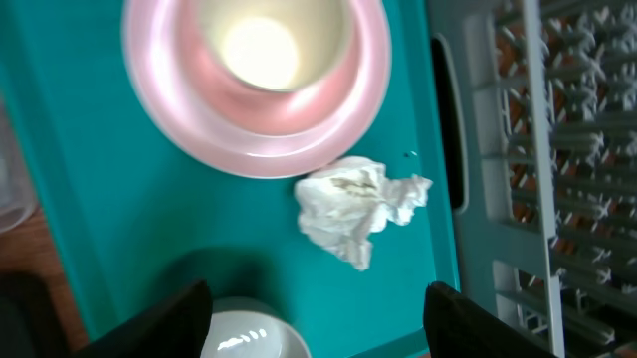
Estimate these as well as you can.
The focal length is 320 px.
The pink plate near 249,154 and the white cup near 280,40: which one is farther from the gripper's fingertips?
The white cup.
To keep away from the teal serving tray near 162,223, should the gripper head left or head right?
Right.
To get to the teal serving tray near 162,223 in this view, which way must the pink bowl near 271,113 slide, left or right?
Left.
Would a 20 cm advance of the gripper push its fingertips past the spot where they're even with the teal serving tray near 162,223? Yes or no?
Yes.
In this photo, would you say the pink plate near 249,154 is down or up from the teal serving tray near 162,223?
Up.
